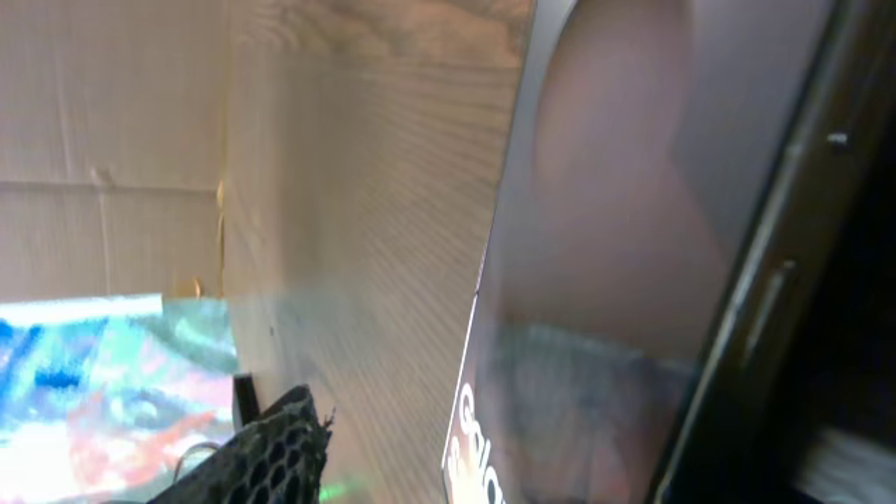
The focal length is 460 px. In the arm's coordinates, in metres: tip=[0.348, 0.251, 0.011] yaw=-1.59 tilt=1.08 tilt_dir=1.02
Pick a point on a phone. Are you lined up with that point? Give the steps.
Phone: at (630, 252)
Going straight down, the gripper lands at: (536, 397)
Offset right in the picture ≈ 0.028 m
Offset up in the picture ≈ 0.035 m
Picture right, in the arm's axes = (cos(yaw), sin(yaw)) = (cos(-1.59), sin(-1.59)) = (-0.019, -1.000)
Picture up, in the arm's axes = (-sin(yaw), cos(yaw)) = (1.000, -0.019)
Move = offset right · picture right + offset up · picture up = 0.028 · (-0.019, -1.000) + 0.035 · (1.000, -0.019) = (0.034, -0.029) m
New position = tip + move = (0.348, 0.251) + (0.034, -0.029) = (0.382, 0.222) m
Length of the move = √(0.034² + (-0.029)²) = 0.045 m
Lined up (within 0.02 m)? 0.045 ≥ 0.02, so no
